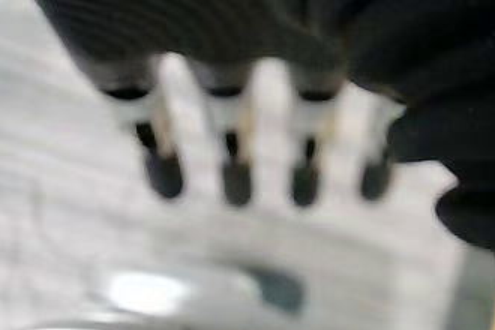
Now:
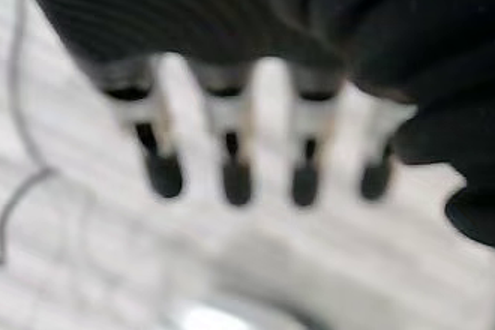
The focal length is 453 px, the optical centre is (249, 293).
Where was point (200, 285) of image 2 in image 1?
[157, 258]
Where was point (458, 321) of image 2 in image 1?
[423, 247]
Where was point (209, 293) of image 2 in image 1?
[167, 264]
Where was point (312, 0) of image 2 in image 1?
on the gripper
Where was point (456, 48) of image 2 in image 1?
on the gripper
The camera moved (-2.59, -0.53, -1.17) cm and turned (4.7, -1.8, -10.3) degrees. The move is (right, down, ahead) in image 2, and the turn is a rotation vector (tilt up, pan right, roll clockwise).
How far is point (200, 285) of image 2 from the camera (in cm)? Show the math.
Same point in image 1: (157, 258)
Lens distortion: small
Corrected for the turn = (157, 258) rotated by (-4.7, 1.8, 10.3) degrees = (176, 281)
Parallax in x = 176 − 200 = -24 px
Pixels from centre = 176 − 249 = -73 px
Depth = (focal length × move right − pixels from centre × move ahead) ÷ parallax = (453 × (-2.59) − (-73) × (-1.17)) ÷ (-24) = (-1173.27 − 85.41) ÷ (-24) = -1258.68 ÷ (-24) = 52.4 cm
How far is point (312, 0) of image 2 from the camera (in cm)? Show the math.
Same point in image 1: it moves with the camera, so can't triangulate
Depth ≈ 6.0 cm
